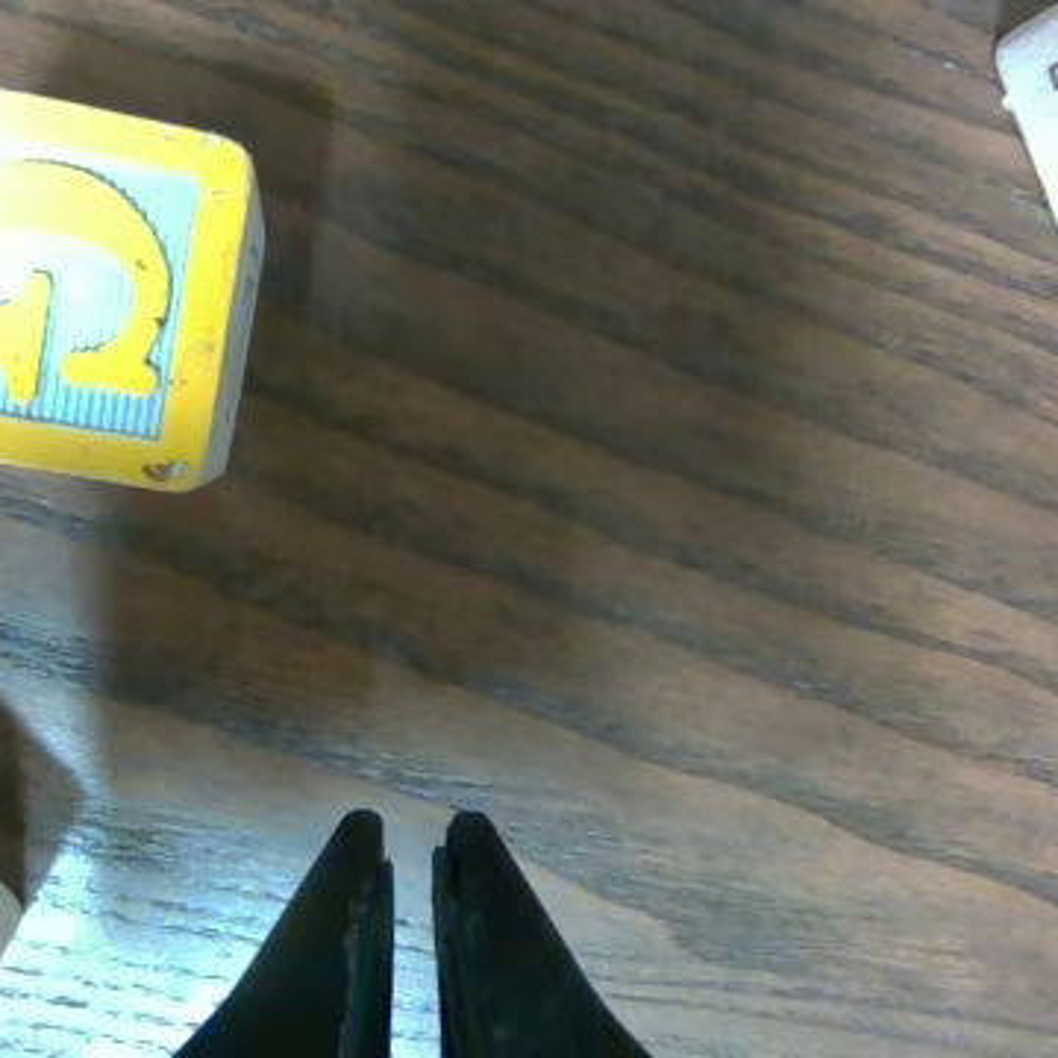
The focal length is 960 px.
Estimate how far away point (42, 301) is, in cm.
7.8
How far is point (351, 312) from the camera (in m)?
0.11
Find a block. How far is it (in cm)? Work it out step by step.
Pixel: (57, 274)
Opposite edges: (22, 466), (83, 107)
Span in the image = √((83 - 22)² + (466 - 107)²) = 364 px
Actual span ≈ 3.0 cm
Depth = focal length · actual span / span in the image = 960 · 3.0 / 364 = 7.9 cm
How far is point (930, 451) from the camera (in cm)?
12.1
